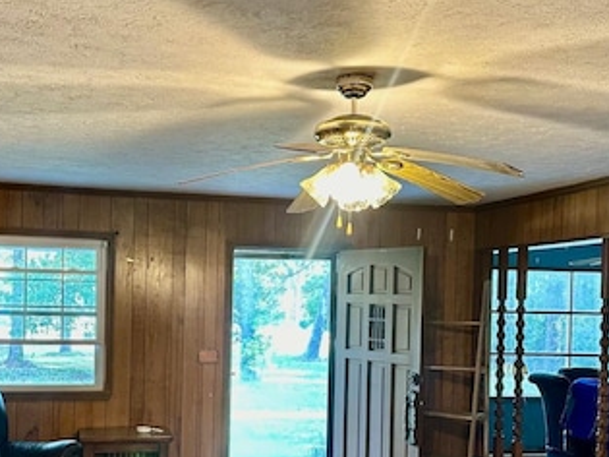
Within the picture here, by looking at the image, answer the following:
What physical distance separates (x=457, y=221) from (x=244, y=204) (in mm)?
1776

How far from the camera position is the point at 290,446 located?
7685 millimetres

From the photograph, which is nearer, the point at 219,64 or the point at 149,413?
the point at 219,64

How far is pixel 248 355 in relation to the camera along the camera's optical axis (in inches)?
305

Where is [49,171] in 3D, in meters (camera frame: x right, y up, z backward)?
(-1.66, 0.37, -5.31)

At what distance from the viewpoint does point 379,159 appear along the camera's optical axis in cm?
324

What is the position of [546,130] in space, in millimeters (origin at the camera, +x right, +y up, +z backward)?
(1127, 445, -4004)

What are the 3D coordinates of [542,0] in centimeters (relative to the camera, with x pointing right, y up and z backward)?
(65, 62, -239)

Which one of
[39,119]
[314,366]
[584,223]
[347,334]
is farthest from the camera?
[314,366]

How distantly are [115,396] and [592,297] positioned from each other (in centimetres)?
580

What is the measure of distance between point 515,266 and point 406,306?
54.9 inches

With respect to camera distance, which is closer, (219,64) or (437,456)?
(219,64)

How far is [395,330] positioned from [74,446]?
247cm

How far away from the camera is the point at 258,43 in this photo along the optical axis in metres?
2.76

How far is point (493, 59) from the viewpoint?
291 cm

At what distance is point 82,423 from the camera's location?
5862 millimetres

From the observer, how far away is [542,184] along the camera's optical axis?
5.66 metres

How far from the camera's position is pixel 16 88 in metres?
3.31

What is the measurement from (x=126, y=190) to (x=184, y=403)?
5.47ft

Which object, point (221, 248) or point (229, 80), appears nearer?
point (229, 80)

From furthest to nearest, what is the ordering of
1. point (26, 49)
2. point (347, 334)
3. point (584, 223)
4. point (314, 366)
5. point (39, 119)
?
point (314, 366)
point (347, 334)
point (584, 223)
point (39, 119)
point (26, 49)

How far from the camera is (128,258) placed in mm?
6106

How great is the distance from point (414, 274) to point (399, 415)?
3.46 feet
